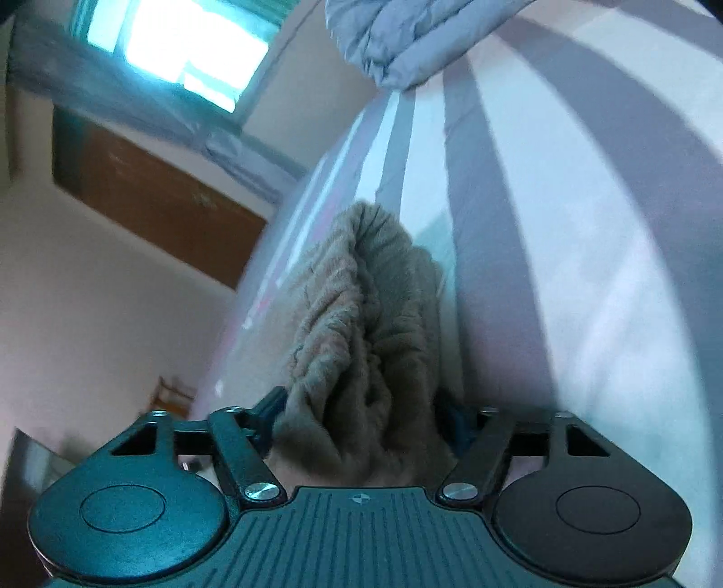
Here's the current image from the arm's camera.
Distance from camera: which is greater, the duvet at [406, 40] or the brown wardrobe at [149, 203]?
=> The brown wardrobe
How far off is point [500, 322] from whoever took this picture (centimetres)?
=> 13.6 centimetres
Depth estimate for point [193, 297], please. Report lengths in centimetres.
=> 246.2 centimetres
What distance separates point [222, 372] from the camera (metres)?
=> 0.655 metres
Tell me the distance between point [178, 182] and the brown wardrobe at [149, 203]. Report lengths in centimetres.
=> 38.4 centimetres
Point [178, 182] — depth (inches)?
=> 70.1 inches
